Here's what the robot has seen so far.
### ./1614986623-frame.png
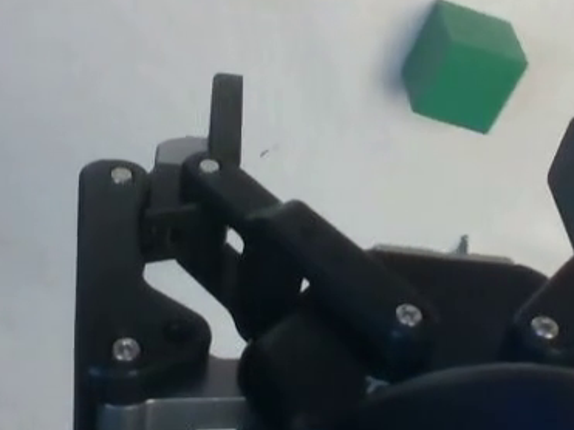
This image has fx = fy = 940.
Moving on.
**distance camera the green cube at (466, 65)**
Its depth is about 52.2 centimetres.

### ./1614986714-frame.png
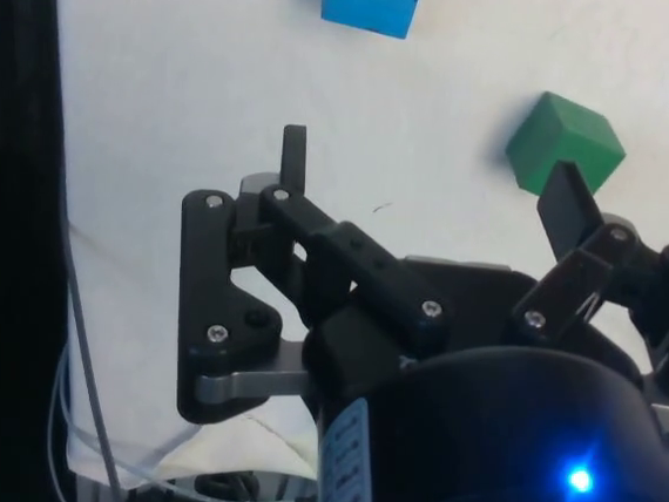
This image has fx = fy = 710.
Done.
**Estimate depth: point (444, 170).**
52.3 centimetres from the camera.

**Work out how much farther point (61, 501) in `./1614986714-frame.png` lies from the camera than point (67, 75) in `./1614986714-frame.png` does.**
By about 35.5 centimetres.

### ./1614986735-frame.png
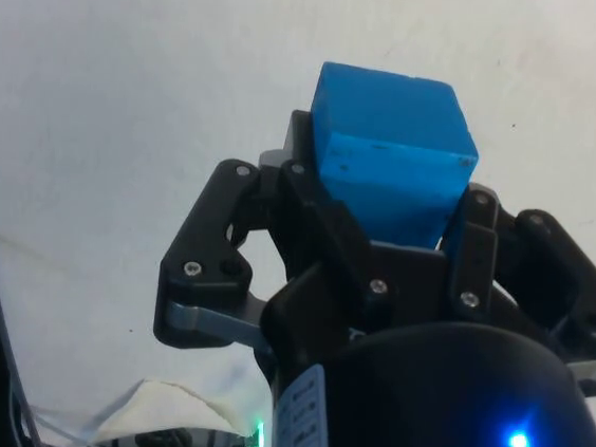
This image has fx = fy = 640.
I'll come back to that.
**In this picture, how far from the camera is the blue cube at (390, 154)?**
Roughly 17.7 centimetres.

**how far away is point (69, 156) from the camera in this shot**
Looks like 51.4 centimetres.

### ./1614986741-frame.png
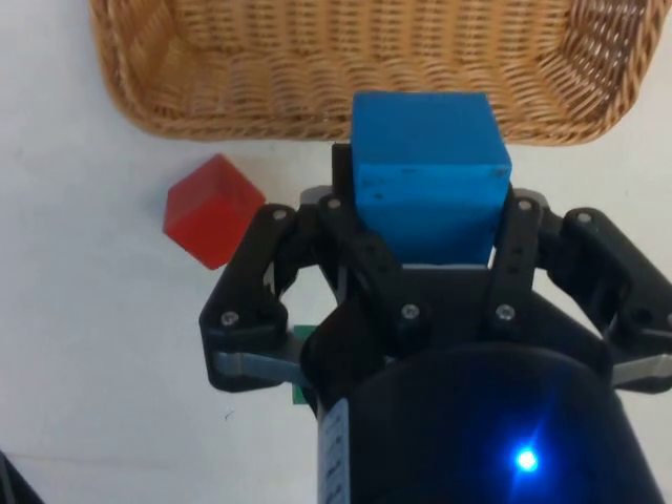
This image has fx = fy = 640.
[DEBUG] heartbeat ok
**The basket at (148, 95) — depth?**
I'd say 35.4 centimetres.

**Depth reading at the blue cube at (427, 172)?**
The depth is 17.4 centimetres.

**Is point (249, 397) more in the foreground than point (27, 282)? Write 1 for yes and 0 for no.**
0

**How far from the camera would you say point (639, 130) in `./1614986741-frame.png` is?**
Around 45.9 centimetres.

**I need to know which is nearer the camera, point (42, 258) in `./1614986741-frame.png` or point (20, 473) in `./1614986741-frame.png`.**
Point (42, 258) in `./1614986741-frame.png` is closer to the camera.

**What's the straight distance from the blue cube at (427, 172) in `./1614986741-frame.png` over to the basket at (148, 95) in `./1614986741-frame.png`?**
About 23.2 centimetres apart.

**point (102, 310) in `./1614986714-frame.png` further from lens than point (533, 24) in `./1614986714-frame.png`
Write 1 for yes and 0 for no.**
1

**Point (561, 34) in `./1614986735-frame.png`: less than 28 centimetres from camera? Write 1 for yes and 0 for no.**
0

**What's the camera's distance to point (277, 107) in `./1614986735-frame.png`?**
Roughly 49.2 centimetres from the viewpoint.

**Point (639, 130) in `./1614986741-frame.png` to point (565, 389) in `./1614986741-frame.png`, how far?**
Looks like 40.3 centimetres.

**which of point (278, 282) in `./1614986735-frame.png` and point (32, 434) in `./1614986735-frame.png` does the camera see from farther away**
It's point (32, 434) in `./1614986735-frame.png`.

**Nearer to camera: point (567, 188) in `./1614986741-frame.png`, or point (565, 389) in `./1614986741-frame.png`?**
Point (565, 389) in `./1614986741-frame.png` is the nearer one.

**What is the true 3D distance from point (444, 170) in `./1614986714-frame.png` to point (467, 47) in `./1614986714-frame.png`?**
About 9.4 centimetres, straight-line.

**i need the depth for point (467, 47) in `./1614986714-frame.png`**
Estimated at 46.2 centimetres.

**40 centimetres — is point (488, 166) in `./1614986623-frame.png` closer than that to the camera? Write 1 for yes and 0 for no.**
0

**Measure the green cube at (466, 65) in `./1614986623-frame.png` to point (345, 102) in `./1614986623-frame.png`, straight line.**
I get 9.6 centimetres.

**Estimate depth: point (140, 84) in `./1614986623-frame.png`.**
About 58.4 centimetres.

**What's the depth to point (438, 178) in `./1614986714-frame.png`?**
52.7 centimetres from the camera.

